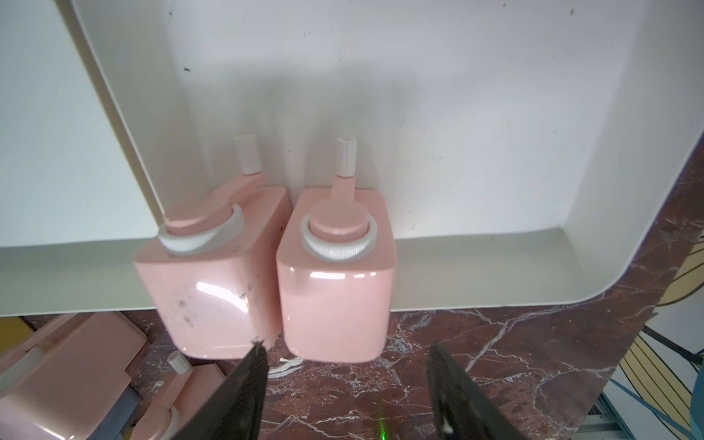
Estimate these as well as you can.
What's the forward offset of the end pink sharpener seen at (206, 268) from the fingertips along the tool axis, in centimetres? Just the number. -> 2.0
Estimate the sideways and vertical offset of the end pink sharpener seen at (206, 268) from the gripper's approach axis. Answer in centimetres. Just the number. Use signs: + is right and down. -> (-5.9, -2.4)
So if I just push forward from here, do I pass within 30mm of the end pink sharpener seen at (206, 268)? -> no
